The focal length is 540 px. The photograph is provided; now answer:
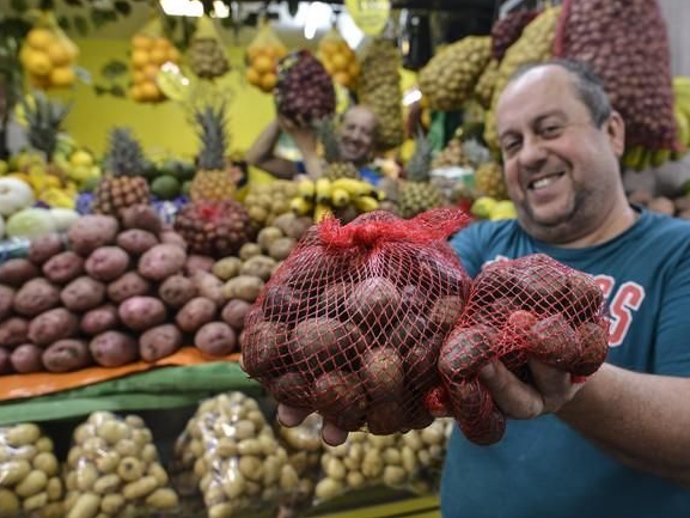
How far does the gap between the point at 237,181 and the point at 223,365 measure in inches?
58.0

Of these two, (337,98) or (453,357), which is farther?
(337,98)

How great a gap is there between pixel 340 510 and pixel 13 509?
1196 millimetres

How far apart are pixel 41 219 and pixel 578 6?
8.79 ft

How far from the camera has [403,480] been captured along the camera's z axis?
225 cm

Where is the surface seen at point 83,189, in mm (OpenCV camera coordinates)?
(-1781, -473, 3772)

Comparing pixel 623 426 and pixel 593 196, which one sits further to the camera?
pixel 593 196

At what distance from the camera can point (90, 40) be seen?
10.2 m

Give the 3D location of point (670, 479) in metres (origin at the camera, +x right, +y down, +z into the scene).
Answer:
(0.76, 0.51, 1.23)

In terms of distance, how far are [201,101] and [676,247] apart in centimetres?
289

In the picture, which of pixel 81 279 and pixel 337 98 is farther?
pixel 337 98

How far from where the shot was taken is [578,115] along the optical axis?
163 cm

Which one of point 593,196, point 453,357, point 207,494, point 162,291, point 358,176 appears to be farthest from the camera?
point 358,176

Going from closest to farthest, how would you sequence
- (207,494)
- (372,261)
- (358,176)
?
(372,261) → (207,494) → (358,176)

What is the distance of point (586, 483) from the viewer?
1381mm

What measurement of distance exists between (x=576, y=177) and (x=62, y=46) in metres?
3.68

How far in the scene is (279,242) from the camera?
2.59 metres

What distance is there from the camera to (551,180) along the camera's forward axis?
167cm

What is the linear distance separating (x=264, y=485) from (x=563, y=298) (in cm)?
159

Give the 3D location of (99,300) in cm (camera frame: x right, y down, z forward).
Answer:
(-104, 18, 236)

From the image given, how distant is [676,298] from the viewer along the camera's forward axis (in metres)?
1.39

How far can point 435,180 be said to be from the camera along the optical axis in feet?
10.4

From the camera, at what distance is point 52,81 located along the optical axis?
3894 mm
